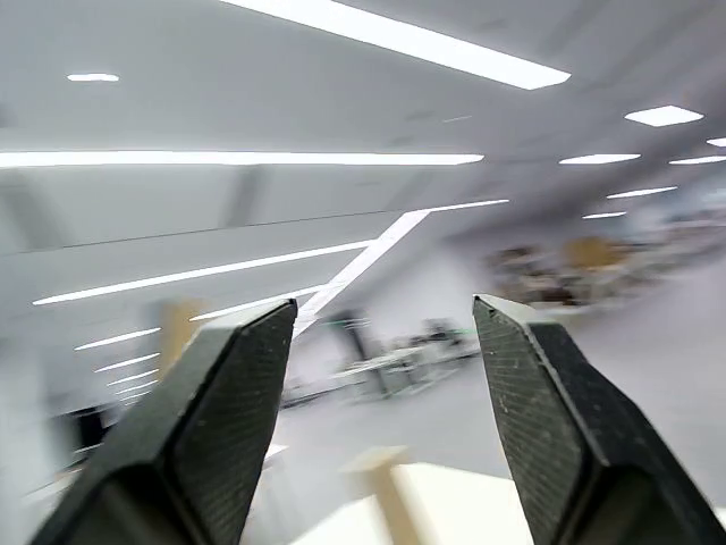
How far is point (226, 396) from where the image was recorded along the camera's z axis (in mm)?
63

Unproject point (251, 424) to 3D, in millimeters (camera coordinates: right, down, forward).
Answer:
(-26, 29, 73)

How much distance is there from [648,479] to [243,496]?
7.0 centimetres

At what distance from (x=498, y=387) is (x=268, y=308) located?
0.060 metres

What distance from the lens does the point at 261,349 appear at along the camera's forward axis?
0.252 feet

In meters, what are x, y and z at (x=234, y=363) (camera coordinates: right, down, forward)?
(-0.027, 0.014, 0.065)

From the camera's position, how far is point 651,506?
0.148 feet

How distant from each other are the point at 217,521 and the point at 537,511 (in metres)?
0.060

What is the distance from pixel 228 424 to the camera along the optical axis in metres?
0.064

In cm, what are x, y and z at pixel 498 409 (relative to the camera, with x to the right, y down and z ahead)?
(3.0, 3.0, 8.6)

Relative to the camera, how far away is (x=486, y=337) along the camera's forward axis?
0.300 feet

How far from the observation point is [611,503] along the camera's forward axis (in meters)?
0.052

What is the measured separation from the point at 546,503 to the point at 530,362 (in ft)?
0.085

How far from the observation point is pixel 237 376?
67mm

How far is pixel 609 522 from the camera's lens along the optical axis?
0.172 ft

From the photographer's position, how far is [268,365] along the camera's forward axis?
0.265 ft
